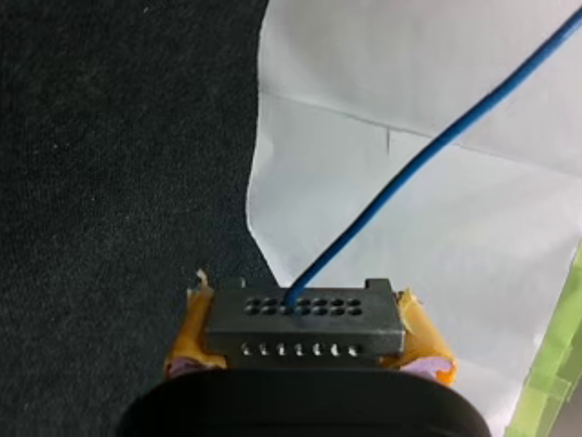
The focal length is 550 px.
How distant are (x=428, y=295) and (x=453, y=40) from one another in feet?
0.874

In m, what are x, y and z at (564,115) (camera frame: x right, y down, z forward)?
(0.217, -0.081, 0.438)

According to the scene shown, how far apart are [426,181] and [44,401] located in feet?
1.279

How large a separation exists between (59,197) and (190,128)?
0.497 feet

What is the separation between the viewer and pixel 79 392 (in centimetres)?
47.8

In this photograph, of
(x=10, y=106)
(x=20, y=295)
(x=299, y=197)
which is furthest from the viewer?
(x=299, y=197)

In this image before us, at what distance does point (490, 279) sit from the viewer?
540 mm

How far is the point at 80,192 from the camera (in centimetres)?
43.6

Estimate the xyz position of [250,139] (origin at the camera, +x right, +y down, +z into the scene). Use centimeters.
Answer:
(-4.6, -8.8, 61.5)

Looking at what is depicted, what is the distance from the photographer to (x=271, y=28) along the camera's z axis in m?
0.549

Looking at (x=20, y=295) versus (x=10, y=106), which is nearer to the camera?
(x=10, y=106)

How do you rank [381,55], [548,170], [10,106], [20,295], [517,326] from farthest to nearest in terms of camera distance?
[517,326], [381,55], [548,170], [20,295], [10,106]

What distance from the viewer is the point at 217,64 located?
0.517 m

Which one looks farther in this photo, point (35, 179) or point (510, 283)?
point (510, 283)

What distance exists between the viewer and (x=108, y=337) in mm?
501

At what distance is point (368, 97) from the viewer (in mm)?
526

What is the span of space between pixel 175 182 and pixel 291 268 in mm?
213

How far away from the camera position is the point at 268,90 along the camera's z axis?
1.915ft

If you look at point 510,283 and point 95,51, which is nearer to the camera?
point 95,51

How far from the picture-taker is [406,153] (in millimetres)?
528

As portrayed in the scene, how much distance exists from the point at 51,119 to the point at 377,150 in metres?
0.298

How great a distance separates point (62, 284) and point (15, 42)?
0.652 feet

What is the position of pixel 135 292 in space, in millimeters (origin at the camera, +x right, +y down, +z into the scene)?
(-149, 71, 525)
